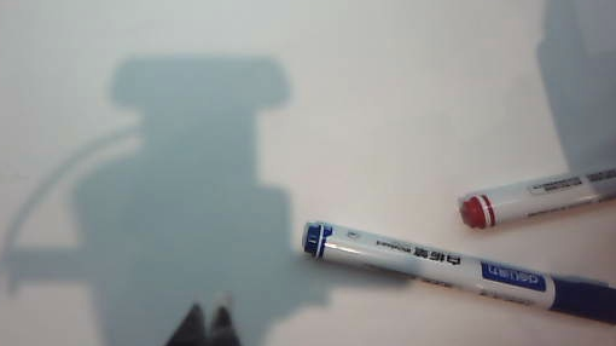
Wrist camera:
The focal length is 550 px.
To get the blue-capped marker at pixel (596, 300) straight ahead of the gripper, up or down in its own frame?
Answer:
Down.
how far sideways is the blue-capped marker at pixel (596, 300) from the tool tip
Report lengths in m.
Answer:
Right by 0.157 meters.
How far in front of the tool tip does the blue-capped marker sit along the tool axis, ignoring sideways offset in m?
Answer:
Around 0.110 meters.
